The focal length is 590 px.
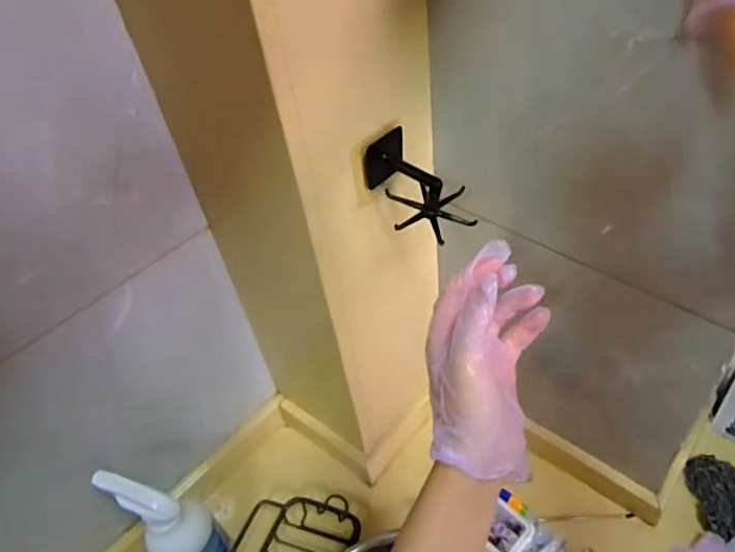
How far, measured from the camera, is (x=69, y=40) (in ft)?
1.558

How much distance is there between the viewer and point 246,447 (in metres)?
0.845

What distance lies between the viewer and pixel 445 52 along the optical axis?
519 millimetres

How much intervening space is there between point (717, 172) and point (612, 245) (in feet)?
0.424

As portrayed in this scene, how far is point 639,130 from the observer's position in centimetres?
42.3

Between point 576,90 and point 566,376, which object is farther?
point 566,376

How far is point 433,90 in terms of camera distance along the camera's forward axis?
552 mm

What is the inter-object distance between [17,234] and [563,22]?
1.499 feet

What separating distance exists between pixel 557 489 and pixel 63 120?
2.239 ft

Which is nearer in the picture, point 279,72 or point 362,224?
point 279,72

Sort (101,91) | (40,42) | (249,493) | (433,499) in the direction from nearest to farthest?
(433,499) → (40,42) → (101,91) → (249,493)

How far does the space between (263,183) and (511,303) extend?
0.359 m

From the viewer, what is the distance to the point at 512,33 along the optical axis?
45.9cm

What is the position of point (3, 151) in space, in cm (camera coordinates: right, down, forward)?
(-26.2, -9.2, 47.4)

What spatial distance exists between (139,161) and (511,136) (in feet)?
1.103

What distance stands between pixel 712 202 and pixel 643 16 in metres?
0.149

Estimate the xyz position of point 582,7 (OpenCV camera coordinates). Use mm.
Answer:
(157, -195, 405)

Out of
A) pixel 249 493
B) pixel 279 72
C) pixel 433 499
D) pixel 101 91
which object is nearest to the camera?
pixel 433 499

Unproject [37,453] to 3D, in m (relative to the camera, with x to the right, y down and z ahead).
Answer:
(-0.320, 0.175, 0.636)

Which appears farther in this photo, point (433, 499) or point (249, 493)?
point (249, 493)

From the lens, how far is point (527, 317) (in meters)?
0.403

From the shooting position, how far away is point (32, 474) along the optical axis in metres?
0.644

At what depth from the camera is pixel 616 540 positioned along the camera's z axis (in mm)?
705
